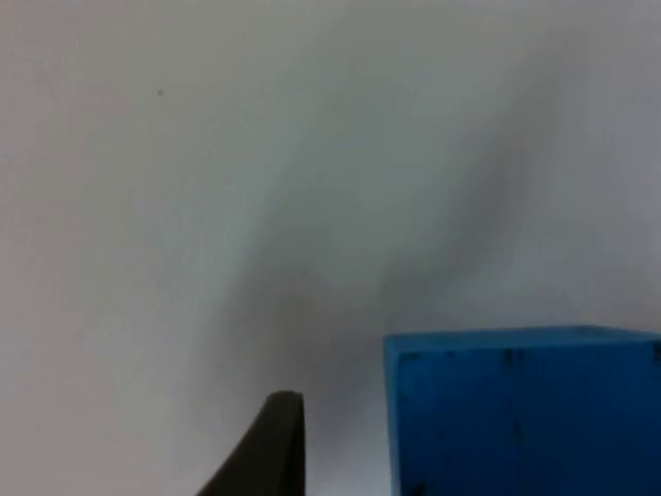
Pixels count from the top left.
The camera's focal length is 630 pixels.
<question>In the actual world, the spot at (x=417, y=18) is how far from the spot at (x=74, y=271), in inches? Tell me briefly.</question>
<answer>distance from the spot at (x=417, y=18) to the spot at (x=74, y=271) is roughly 4.1 in</answer>
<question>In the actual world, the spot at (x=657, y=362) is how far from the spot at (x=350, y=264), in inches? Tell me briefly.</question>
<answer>distance from the spot at (x=657, y=362) to the spot at (x=350, y=264) is roughly 2.8 in</answer>
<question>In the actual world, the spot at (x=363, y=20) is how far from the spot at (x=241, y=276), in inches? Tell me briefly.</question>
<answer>distance from the spot at (x=363, y=20) to the spot at (x=241, y=276) is roughly 2.7 in</answer>
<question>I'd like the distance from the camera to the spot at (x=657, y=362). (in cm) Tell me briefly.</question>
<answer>The distance from the camera to the spot at (x=657, y=362) is 10.0 cm.</answer>
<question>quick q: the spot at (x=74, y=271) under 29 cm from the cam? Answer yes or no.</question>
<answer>Yes</answer>
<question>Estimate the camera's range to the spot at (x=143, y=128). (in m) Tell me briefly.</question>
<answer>In this image, the depth of the spot at (x=143, y=128) is roughly 0.155 m.</answer>
